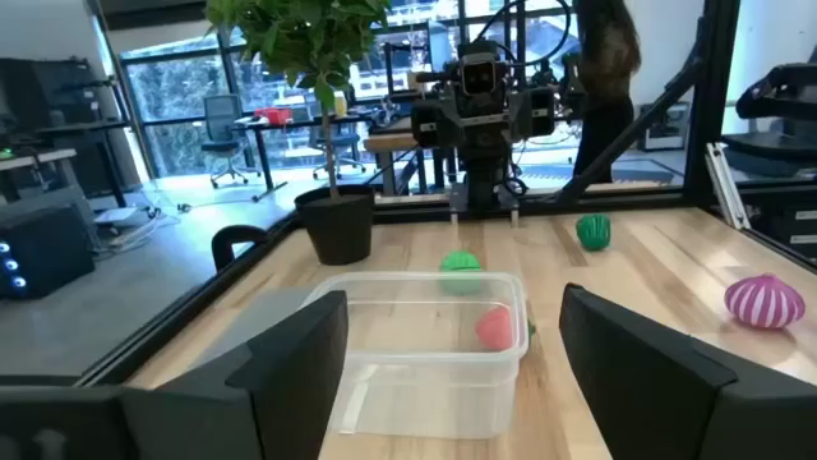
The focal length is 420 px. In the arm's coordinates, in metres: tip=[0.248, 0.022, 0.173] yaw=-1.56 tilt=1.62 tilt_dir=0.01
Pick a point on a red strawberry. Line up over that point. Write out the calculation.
Red strawberry: at (494, 331)
Going straight down, the gripper lands: below the image
Gap right in the image: about 0.048 m
Gap up in the image: about 0.220 m
Image right, in the arm's axes = (cos(yaw), sin(yaw)) = (cos(-1.56), sin(-1.56)) = (0.011, -1.000)
Image up, in the arm's axes = (-sin(yaw), cos(yaw)) = (1.000, 0.011)
Move = gap right * image right + gap up * image up = 0.048 * (0.011, -1.000) + 0.220 * (1.000, 0.011) = (0.221, -0.046) m
New position = tip + move = (0.248, 0.022) + (0.221, -0.046) = (0.469, -0.024) m
Length of the move = sqrt(0.221^2 + (-0.046)^2) = 0.226 m
Lined up already (within 0.02 m)? 0.226 >= 0.02, so no
